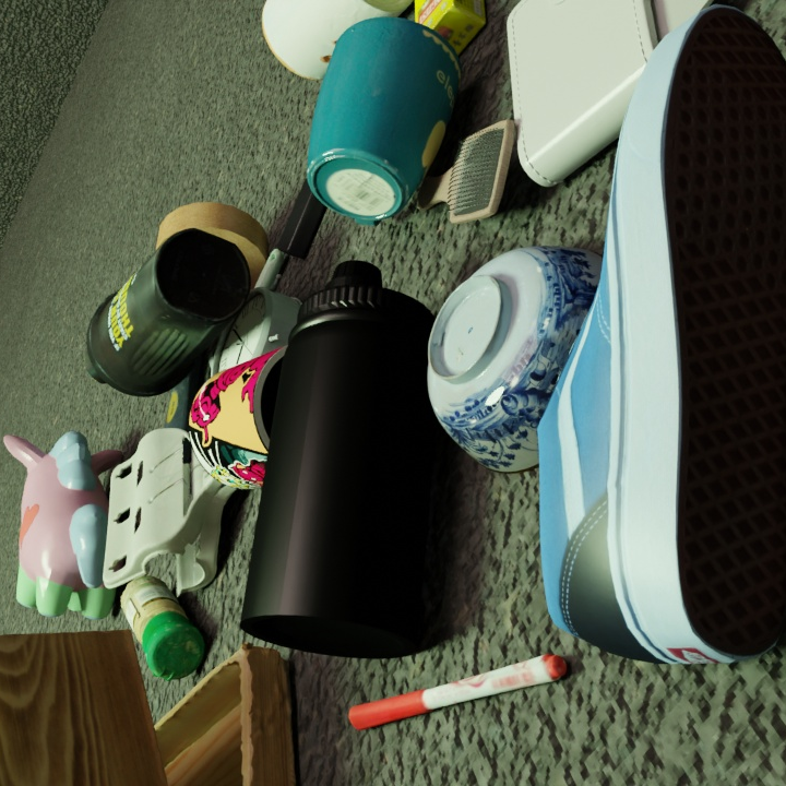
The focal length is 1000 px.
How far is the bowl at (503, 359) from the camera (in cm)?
47.3
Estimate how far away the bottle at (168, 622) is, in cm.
73.9
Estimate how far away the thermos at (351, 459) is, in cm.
52.3
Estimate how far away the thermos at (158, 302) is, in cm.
79.1
